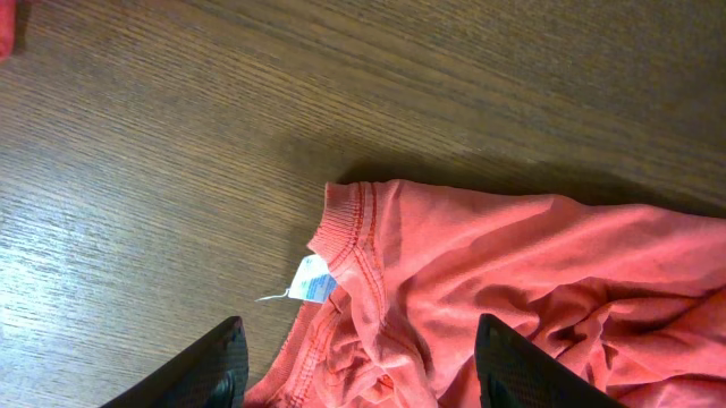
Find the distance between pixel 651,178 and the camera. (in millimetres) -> about 203 mm
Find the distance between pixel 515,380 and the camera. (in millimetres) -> about 72 mm
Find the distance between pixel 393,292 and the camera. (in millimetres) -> about 181 mm
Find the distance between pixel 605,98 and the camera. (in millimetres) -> about 189 mm
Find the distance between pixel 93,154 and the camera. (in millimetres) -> about 176 mm
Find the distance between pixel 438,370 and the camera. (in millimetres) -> about 192 mm
